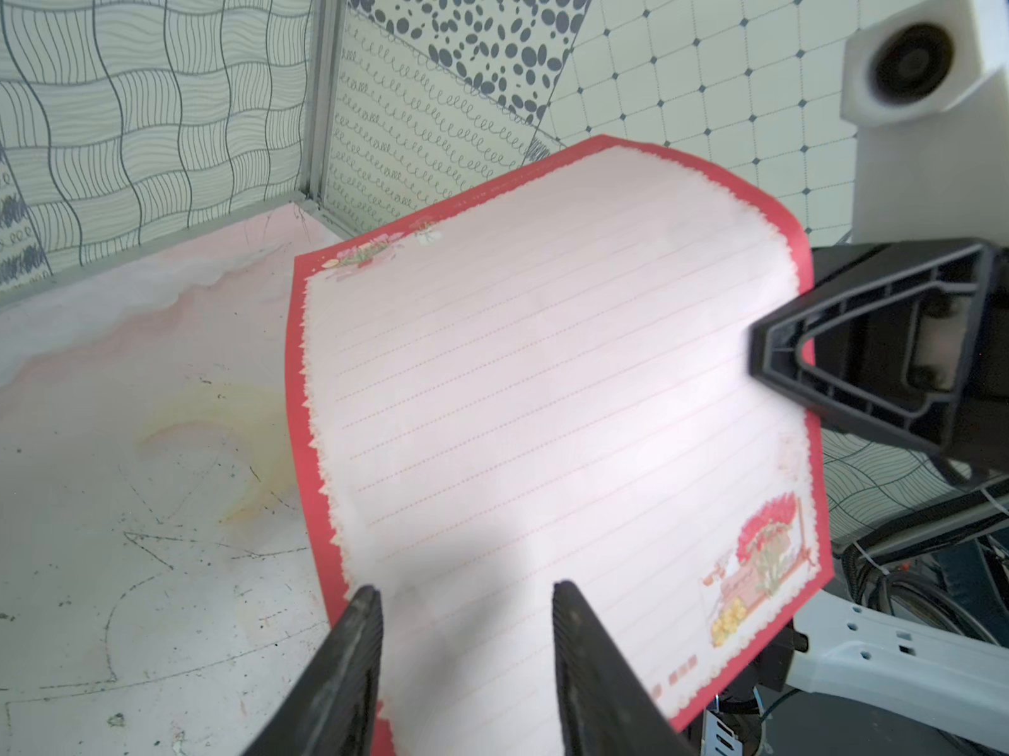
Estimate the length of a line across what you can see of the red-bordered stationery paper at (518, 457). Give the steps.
Real span ~ 15.2 cm
Edges: (302, 503), (788, 401)
Apparent span = sqrt((788 - 302)**2 + (503 - 401)**2) = 497 px
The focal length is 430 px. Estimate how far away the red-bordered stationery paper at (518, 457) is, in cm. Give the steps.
Depth = focal length * real span / apparent span = 430 * 15.2 / 497 = 13.2 cm
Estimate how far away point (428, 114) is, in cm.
60.6
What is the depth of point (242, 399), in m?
0.46
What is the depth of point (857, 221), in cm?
16.8
